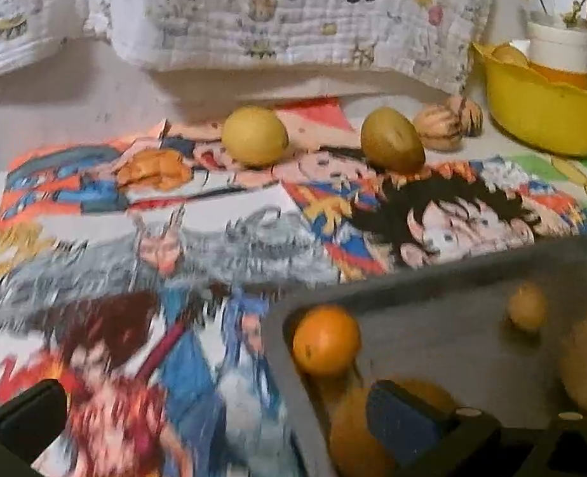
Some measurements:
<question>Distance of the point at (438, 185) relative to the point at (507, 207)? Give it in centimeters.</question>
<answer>6.9 centimeters</answer>
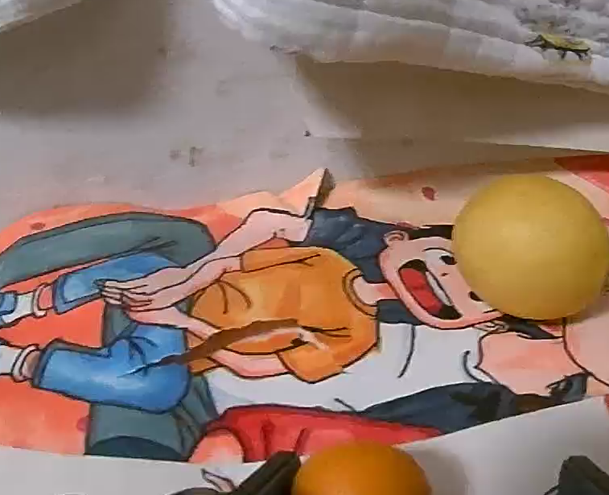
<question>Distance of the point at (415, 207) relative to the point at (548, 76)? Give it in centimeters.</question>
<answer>9.2 centimeters</answer>
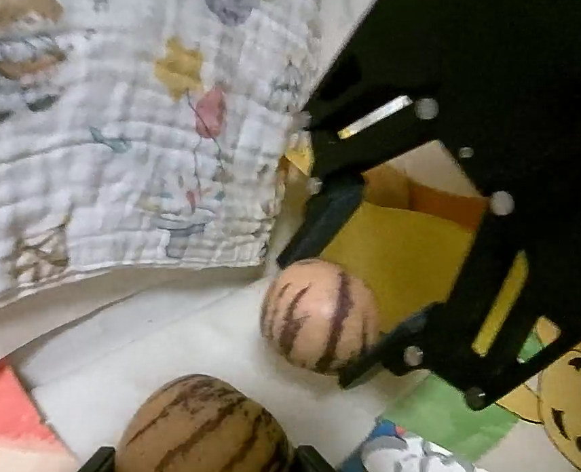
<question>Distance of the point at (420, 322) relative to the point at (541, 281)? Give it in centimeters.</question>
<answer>5.0 centimeters</answer>
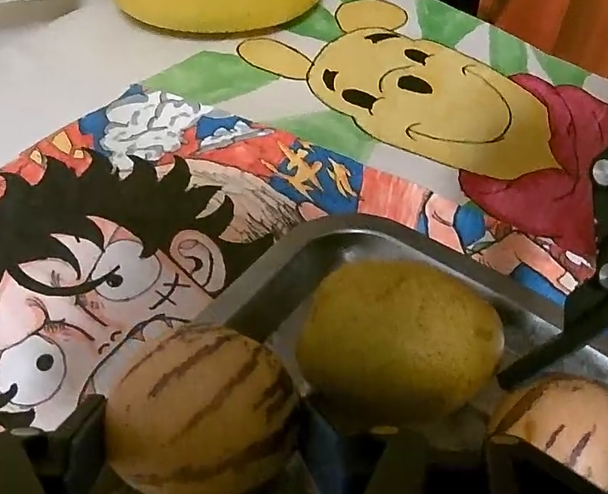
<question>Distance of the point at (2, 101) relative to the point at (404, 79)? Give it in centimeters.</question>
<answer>26.6 centimeters</answer>
